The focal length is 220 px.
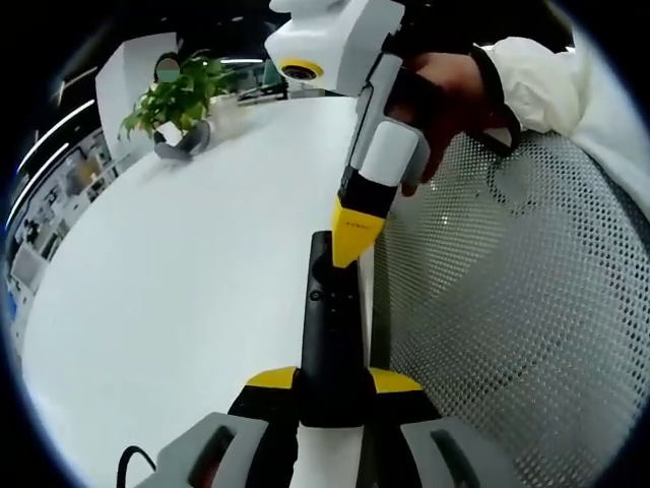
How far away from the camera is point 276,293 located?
0.535ft

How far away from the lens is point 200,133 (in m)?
0.429

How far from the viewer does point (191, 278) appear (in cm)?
17.3

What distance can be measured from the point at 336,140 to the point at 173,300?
0.400 metres

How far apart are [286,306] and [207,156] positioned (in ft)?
1.533

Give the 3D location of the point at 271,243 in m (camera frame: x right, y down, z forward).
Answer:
(-0.062, -0.015, 0.199)

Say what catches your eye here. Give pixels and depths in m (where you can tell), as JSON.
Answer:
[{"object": "black remote control", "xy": [331, 337], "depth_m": 0.115}, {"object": "potted plant", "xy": [179, 97]}]

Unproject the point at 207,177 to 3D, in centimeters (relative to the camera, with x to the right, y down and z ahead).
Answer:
(-23.1, -14.8, 31.7)

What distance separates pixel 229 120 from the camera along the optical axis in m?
0.473

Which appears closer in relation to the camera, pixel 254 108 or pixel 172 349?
pixel 172 349

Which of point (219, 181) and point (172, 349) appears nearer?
point (172, 349)

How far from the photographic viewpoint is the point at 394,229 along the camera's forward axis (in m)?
0.207

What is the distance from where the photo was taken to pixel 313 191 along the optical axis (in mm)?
258

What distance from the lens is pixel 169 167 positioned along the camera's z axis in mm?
409

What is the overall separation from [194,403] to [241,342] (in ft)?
0.205

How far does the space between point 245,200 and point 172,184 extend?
9.55 inches

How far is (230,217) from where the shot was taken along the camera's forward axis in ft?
0.758

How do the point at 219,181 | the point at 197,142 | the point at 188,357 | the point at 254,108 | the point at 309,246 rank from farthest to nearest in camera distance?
the point at 254,108 > the point at 197,142 > the point at 219,181 > the point at 309,246 > the point at 188,357
